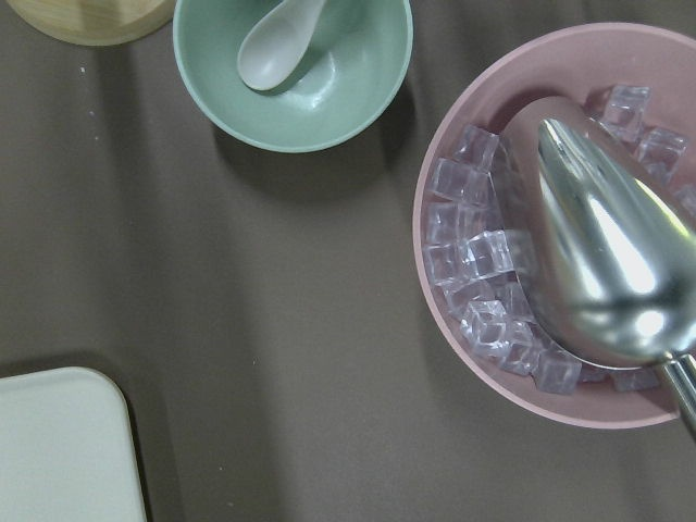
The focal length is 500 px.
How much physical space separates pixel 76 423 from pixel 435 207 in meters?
0.28

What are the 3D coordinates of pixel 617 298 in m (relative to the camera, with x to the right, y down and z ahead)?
(0.130, 0.019, 0.245)

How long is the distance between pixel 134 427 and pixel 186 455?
4.0 cm

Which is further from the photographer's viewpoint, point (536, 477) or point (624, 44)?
point (536, 477)

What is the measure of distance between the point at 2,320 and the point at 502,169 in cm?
33.8

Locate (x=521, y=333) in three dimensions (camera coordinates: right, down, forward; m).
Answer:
(0.094, 0.040, 0.274)

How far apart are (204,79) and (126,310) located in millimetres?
160

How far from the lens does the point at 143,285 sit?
0.34 m

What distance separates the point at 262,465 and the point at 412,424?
10.5 cm

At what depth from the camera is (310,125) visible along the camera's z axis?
32.5cm

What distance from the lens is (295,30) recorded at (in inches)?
12.50

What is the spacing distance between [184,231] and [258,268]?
0.182ft

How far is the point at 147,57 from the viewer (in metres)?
0.34

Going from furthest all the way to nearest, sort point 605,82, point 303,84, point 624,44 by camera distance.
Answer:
point 303,84 > point 605,82 > point 624,44

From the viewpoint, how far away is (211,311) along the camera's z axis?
339 mm

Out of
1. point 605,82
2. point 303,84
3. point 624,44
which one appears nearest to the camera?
point 624,44

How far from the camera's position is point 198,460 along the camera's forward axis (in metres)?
0.34

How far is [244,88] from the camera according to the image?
326mm

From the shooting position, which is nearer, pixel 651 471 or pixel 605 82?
pixel 605 82

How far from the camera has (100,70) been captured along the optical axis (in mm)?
337

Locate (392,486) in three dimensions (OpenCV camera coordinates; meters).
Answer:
(0.029, 0.154, 0.341)

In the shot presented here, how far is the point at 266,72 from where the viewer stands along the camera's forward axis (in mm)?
324

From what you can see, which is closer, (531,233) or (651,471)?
(531,233)
